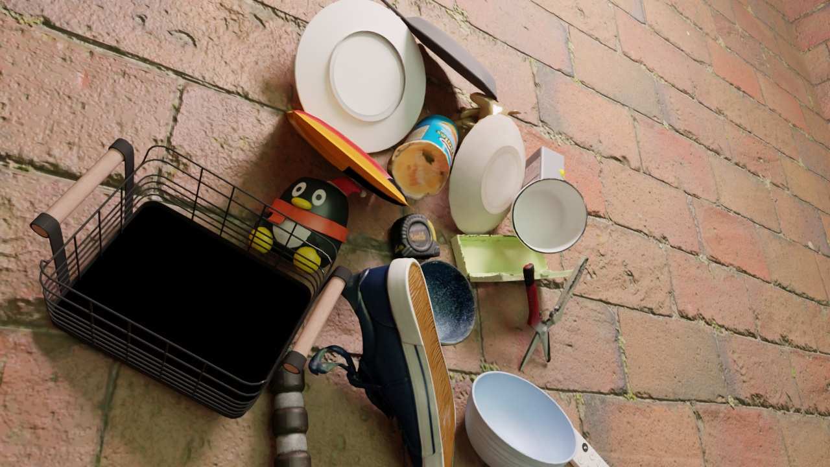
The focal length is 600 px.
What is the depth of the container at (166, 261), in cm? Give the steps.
Edge pixels: (32, 220), (284, 358)
Actual span ≈ 26.9 cm
Span in the image = √((284 - 32)² + (358 - 220)²) = 287 px
Depth = focal length · actual span / span in the image = 600 · 26.9 / 287 = 56.2 cm
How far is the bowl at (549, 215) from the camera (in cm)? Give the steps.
Edge pixels: (511, 215), (587, 215)
Actual span ≈ 11.8 cm
Span in the image = 587 - 511 = 76 px
Depth = focal length · actual span / span in the image = 600 · 11.8 / 76 = 93.2 cm
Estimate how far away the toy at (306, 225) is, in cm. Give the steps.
Edge pixels: (343, 177), (301, 270)
Actual span ≈ 12.0 cm
Span in the image = √((343 - 301)² + (270 - 177)²) = 102 px
Depth = focal length · actual span / span in the image = 600 · 12.0 / 102 = 70.6 cm
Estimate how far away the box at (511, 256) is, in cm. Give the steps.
Edge pixels: (459, 270), (572, 270)
Actual span ≈ 17.3 cm
Span in the image = 572 - 459 = 113 px
Depth = focal length · actual span / span in the image = 600 · 17.3 / 113 = 91.9 cm
